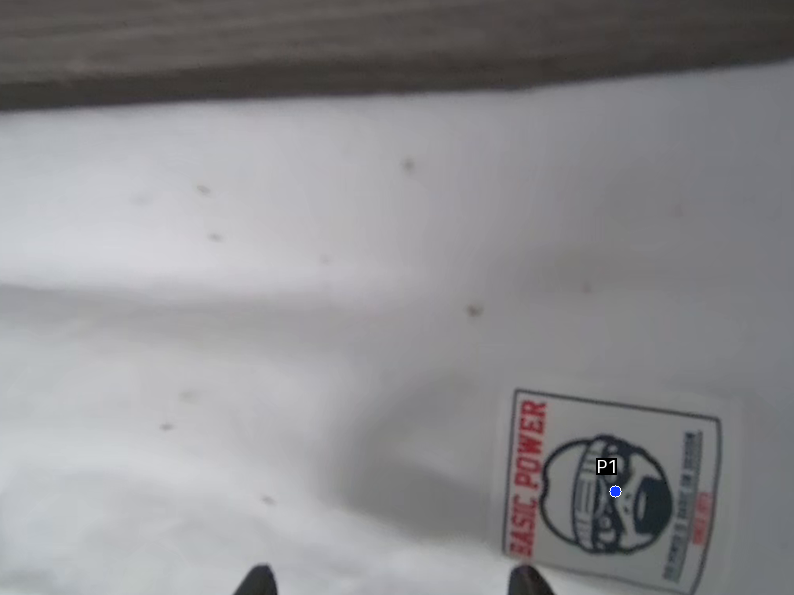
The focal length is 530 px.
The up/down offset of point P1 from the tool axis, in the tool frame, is 5 millimetres up.
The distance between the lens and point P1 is 106 millimetres.
